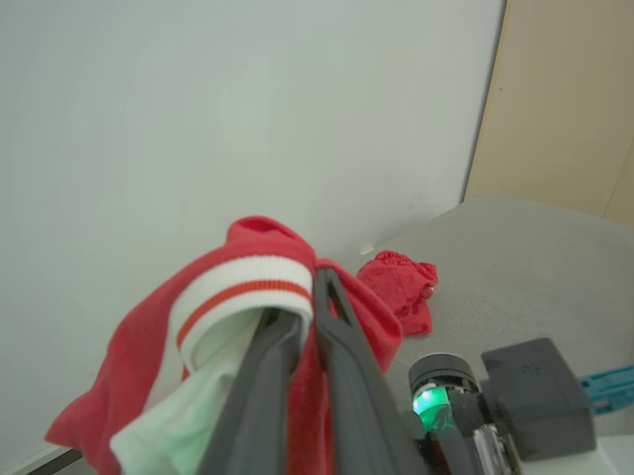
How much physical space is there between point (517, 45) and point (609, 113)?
440mm

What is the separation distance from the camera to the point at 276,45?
71.2cm

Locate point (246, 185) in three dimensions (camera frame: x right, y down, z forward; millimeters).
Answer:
(-165, -122, 756)

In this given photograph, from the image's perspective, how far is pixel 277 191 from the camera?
0.831m

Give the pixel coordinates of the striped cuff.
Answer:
(247, 291)

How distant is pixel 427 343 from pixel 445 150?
3.721 feet

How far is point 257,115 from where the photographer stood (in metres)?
0.727

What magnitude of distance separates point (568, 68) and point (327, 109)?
3.402 ft

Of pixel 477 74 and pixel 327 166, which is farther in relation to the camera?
pixel 477 74

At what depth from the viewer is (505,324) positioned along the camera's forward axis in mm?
575

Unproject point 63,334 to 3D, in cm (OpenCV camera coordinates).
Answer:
(-46.3, 17.8, 54.6)

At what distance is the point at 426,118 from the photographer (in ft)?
4.123

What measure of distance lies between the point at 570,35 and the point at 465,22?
14.71 inches

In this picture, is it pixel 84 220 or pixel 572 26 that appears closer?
pixel 84 220

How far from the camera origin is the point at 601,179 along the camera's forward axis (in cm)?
125.8

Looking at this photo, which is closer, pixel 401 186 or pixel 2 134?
pixel 2 134

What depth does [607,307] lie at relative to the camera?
0.636 meters

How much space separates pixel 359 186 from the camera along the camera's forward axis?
1.079 metres
